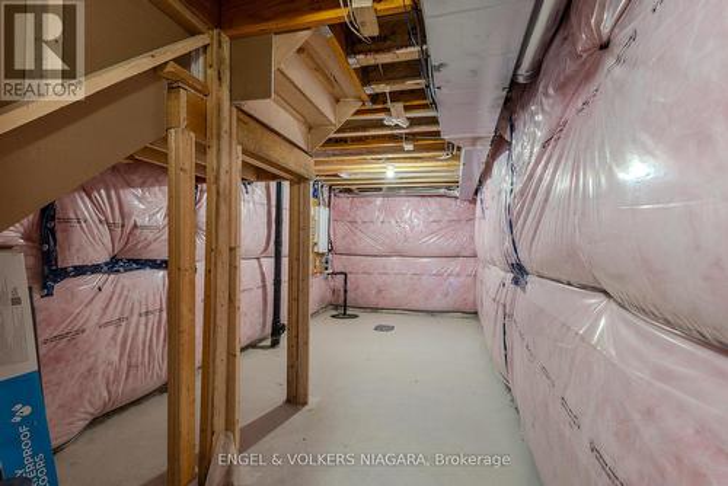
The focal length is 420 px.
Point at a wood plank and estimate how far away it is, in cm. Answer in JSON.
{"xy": [235, 287], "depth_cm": 247.0}
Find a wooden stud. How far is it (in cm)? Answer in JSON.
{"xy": [216, 249], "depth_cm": 235.4}
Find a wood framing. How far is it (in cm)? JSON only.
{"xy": [297, 293], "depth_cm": 330.1}
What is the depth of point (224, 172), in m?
2.368
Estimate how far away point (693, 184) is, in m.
1.143
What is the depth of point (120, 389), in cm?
319.7
